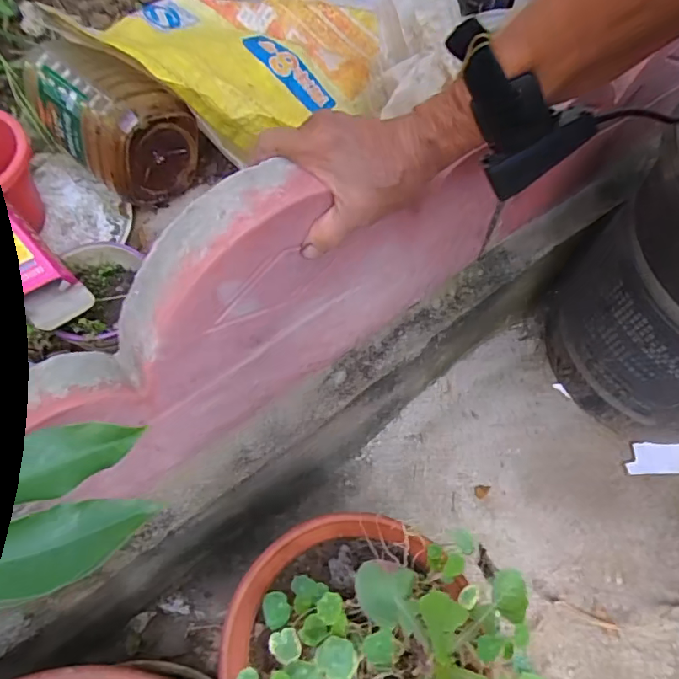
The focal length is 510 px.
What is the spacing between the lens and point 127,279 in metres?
0.678

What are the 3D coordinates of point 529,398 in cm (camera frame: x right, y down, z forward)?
(25.5, 7.9, 69.0)

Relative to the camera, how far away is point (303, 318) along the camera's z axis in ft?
1.386

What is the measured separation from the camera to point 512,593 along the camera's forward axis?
0.423 meters

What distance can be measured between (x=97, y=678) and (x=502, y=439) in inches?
19.58

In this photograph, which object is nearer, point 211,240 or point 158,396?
point 211,240

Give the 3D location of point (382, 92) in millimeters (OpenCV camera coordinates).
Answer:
(64, -363, 753)

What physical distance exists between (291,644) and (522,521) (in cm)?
35.1

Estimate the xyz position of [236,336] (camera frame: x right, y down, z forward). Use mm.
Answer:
(-76, -2, 377)

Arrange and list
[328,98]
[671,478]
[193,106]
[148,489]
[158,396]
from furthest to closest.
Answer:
[328,98] → [193,106] → [671,478] → [148,489] → [158,396]

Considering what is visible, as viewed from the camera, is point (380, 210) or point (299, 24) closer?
point (380, 210)

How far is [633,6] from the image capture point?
0.774 feet

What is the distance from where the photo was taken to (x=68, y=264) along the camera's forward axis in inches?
25.62

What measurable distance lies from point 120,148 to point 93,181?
15.4 centimetres

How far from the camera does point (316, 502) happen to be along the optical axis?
1.999 feet

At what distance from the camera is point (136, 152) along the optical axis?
731mm

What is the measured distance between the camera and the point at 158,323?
0.314 metres

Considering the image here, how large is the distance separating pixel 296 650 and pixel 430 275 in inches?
14.04

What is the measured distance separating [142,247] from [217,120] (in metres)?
0.231

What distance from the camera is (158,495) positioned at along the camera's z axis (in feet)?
1.488

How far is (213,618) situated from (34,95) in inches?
30.45

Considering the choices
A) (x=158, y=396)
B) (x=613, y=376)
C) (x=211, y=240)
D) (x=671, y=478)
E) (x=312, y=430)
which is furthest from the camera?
(x=671, y=478)

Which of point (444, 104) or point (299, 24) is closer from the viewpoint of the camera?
point (444, 104)
